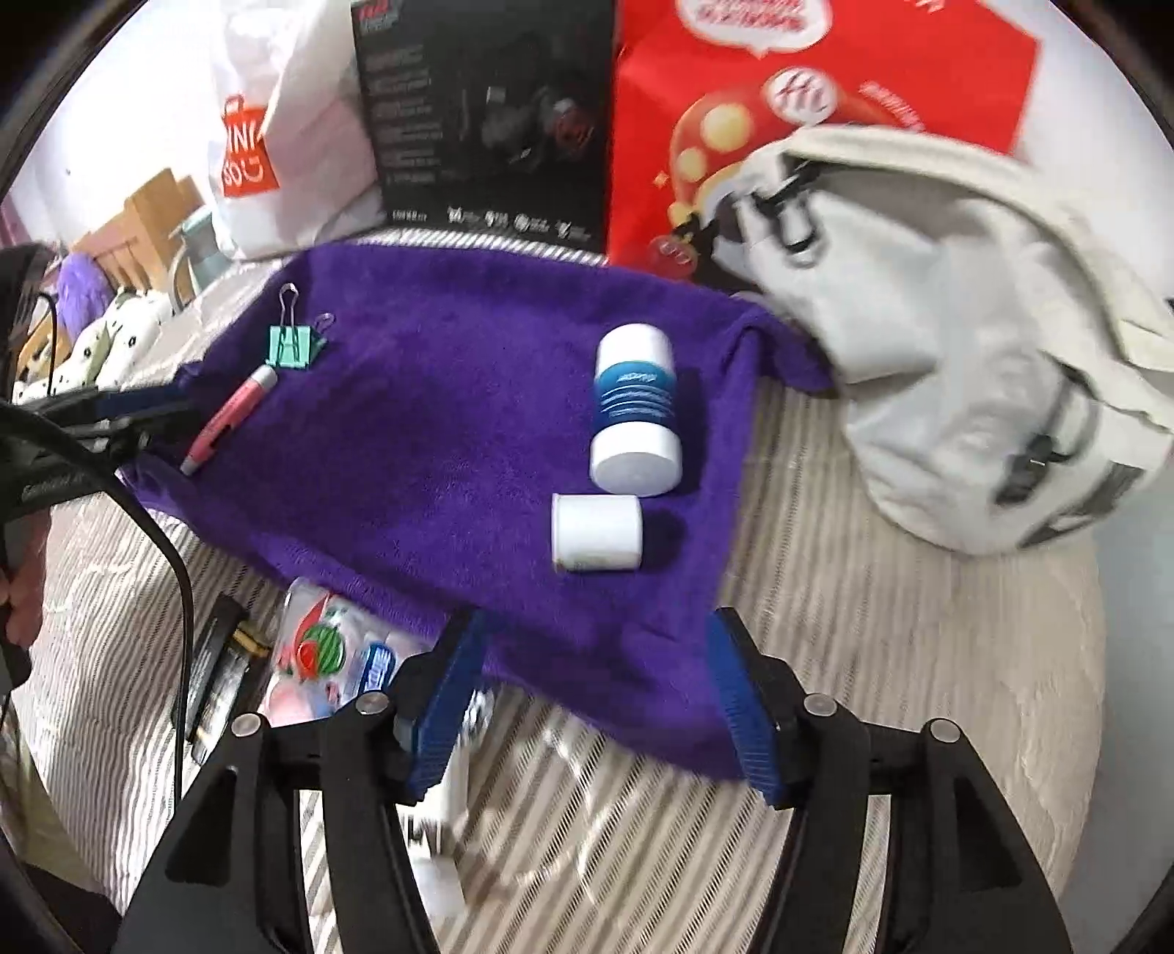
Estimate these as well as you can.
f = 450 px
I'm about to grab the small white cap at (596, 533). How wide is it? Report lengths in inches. 1.3 in
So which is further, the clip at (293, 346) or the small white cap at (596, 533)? the clip
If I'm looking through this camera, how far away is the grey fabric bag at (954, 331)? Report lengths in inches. 4.8 in
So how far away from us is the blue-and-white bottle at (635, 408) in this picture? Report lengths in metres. 0.179 m
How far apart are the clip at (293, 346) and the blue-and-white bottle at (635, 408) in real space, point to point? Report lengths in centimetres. 22.6 cm
